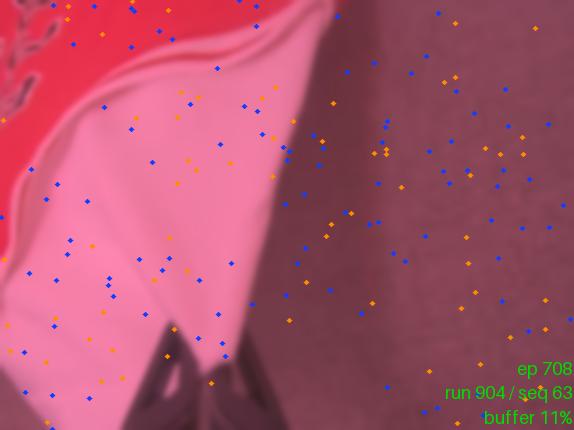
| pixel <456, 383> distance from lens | 10.9 cm |
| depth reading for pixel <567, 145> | 11.0 cm |
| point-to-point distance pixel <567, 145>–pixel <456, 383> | 5.1 cm |
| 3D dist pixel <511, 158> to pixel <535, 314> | 3.2 cm |
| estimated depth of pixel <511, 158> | 11.5 cm |
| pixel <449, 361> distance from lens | 11.1 cm |
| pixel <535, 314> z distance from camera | 10.6 cm |
